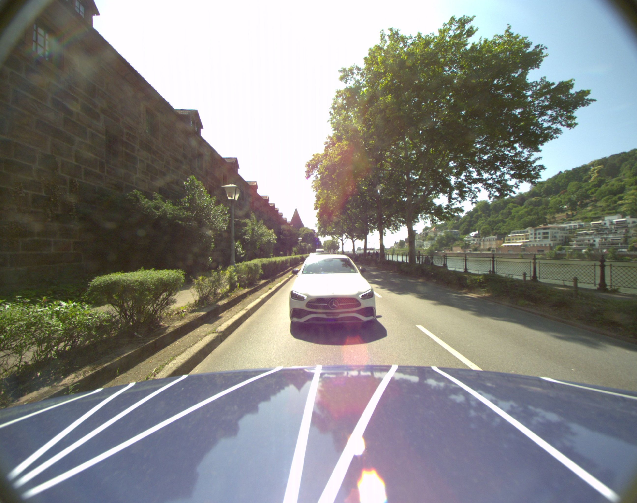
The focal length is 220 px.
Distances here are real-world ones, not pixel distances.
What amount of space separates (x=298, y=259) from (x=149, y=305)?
19993 millimetres

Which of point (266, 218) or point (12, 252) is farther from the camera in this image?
point (266, 218)

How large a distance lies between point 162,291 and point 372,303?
12.0 ft

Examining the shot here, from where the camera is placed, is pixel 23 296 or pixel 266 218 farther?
pixel 266 218

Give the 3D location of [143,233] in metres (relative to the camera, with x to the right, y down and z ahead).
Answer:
(-7.09, -0.83, 8.99)

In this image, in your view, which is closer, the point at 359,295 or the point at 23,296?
the point at 359,295

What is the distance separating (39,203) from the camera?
243 inches

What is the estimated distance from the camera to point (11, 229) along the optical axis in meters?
5.63

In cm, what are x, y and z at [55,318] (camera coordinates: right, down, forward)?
(-285, 70, 241)

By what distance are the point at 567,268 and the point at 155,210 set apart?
16783 mm

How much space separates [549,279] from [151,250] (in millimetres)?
16478

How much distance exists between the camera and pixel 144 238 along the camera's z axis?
8.48 metres

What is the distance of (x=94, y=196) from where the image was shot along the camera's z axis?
24.9 feet

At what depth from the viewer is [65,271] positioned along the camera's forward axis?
22.4ft

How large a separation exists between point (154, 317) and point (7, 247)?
5751 mm

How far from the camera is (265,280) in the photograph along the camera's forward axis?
10444mm

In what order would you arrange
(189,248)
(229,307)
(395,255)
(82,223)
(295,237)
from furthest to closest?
(295,237) → (395,255) → (189,248) → (82,223) → (229,307)

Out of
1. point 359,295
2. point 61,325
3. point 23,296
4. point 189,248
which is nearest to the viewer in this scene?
point 61,325

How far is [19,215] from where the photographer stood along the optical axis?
578 centimetres

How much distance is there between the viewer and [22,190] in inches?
230

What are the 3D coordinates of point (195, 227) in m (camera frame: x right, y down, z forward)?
(-5.56, -1.18, 10.00)

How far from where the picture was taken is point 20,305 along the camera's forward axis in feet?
16.1

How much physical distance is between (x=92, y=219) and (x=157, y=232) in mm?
1894
